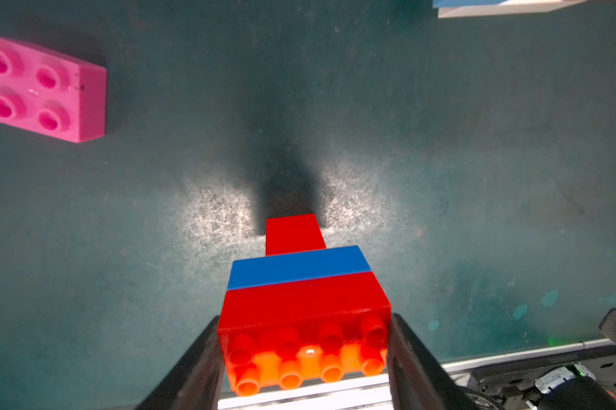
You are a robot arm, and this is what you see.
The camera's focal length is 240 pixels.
up or down, end-effector frame, gripper line to the blue brick at x=342, y=261, how far
Report lengths in centimeters. up 2.1
How should I move — left/right, up/down — so the gripper aims at the pink brick at x=45, y=87? Report lengths in centimeters. left 10.4 / up 8.4
Looking at the gripper, is the blue brick at x=342, y=261 off to its left or its right? right
From where this photo was taken, how far away is the pink brick at x=45, y=87? Report lengths in centimeters. 9.4
After a 3 cm push forward along its pointing axis, is the end effector still shy of the blue brick at x=342, y=261? True or false? False.
